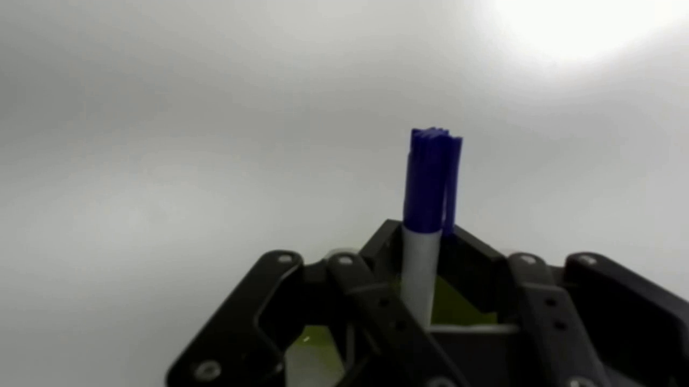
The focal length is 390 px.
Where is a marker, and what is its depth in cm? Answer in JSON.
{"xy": [436, 147], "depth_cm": 13.5}
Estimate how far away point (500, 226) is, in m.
0.312
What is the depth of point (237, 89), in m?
0.261
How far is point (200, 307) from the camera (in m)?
0.227
